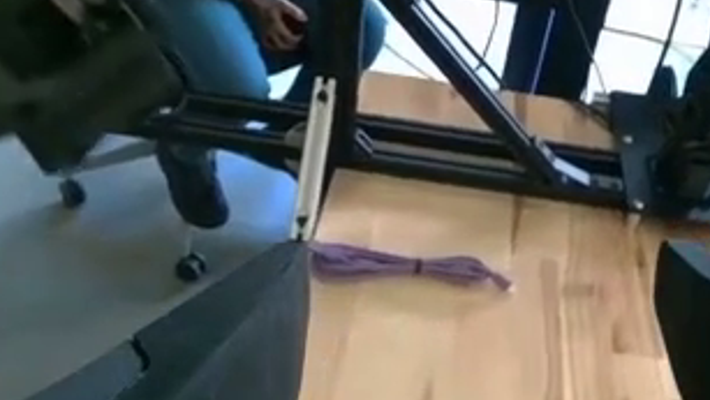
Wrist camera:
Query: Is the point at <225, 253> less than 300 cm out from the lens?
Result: yes
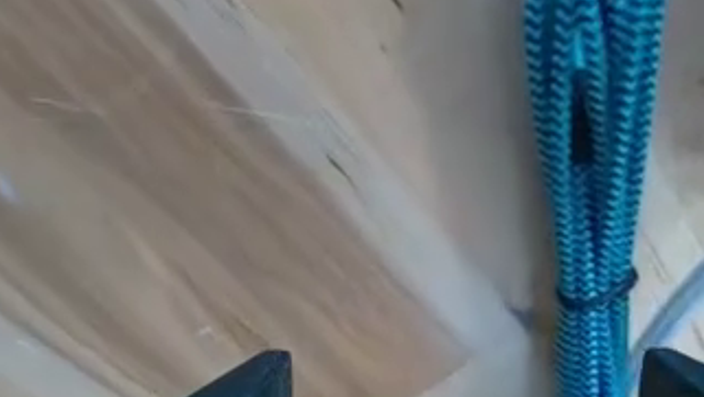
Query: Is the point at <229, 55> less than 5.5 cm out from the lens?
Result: no
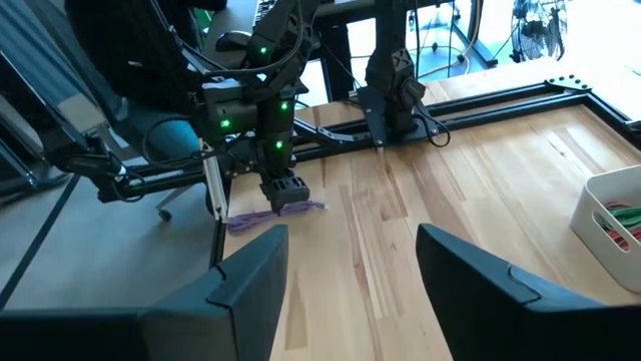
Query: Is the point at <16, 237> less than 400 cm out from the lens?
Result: yes
